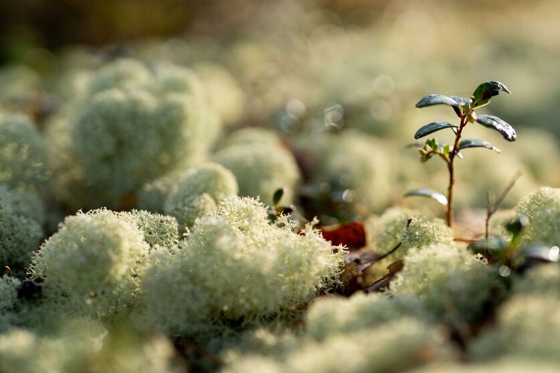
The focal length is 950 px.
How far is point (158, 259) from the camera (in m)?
0.298
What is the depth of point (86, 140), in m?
0.368
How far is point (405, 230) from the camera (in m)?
0.331
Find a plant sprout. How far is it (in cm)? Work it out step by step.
Pixel: (458, 144)
Edge pixels: (427, 196), (489, 81)
Span in the image = √((489 - 427)² + (196 - 81)²) = 131 px
True span ≈ 4.6 cm
Depth = focal length × true span / span in the image = 950 × 4.6 / 131 = 33.4 cm
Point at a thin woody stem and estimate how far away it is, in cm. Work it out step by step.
Pixel: (451, 168)
Edge pixels: (447, 224), (467, 106)
Span in the image = √((467 - 447)² + (224 - 106)²) = 120 px
True span ≈ 4.3 cm
Depth = focal length × true span / span in the image = 950 × 4.3 / 120 = 34.0 cm
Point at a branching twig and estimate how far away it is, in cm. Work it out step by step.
Pixel: (498, 202)
Edge pixels: (485, 238), (518, 171)
Span in the image = √((518 - 485)² + (238 - 171)²) = 75 px
True span ≈ 2.7 cm
Depth = focal length × true span / span in the image = 950 × 2.7 / 75 = 34.2 cm
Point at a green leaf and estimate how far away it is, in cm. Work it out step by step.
Pixel: (444, 100)
Edge pixels: (419, 100), (470, 103)
Span in the image = √((470 - 419)² + (103 - 100)²) = 51 px
True span ≈ 1.7 cm
Depth = focal length × true span / span in the image = 950 × 1.7 / 51 = 31.7 cm
